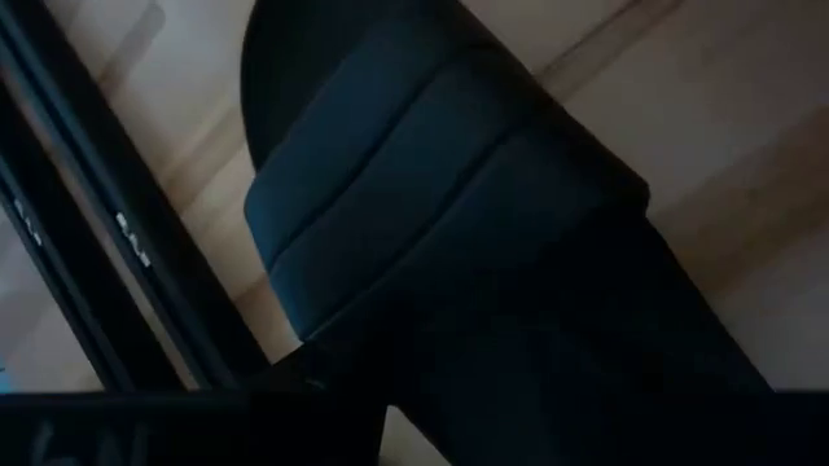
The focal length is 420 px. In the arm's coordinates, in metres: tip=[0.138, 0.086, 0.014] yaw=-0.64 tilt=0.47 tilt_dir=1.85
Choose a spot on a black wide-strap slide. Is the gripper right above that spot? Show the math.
Black wide-strap slide: at (428, 221)
Where the gripper would land: (456, 309)
Gap right in the picture ≈ 0.000 m
Gap up in the picture ≈ 0.024 m
Picture right, in the arm's axes = (cos(yaw), sin(yaw)) = (cos(-0.64), sin(-0.64)) = (0.802, -0.597)
Picture up, in the arm's axes = (-sin(yaw), cos(yaw)) = (0.597, 0.802)
Move = gap right · picture right + gap up · picture up = 0.000 · (0.802, -0.597) + 0.024 · (0.597, 0.802) = (0.014, 0.019) m
New position = tip + move = (0.138, 0.086) + (0.014, 0.019) = (0.152, 0.105) m
Distance to move = √(0.014² + 0.019²) = 0.024 m
Lined up (within 0.02 m)? 0.024 ≥ 0.02, so no
